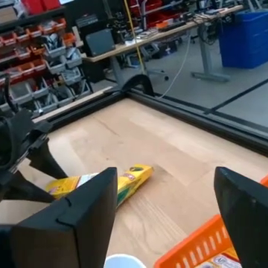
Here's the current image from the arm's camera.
Seen from the camera, pixel x=31, y=96 lies at a depth of 2.09m.
Seen from the camera, pixel x=253, y=202 lies at a depth of 0.07m.
Seen from the camera, pixel x=156, y=169 lies at a depth of 0.37m.
Seen from the camera, pixel x=247, y=96 lies at a depth of 2.37m.
Seen from the camera, pixel x=203, y=59 lies at a depth of 3.05m.
Seen from the camera, pixel x=12, y=40 lies at a depth of 1.93m.
The distance from the camera to pixel x=232, y=15 is 2.79m.
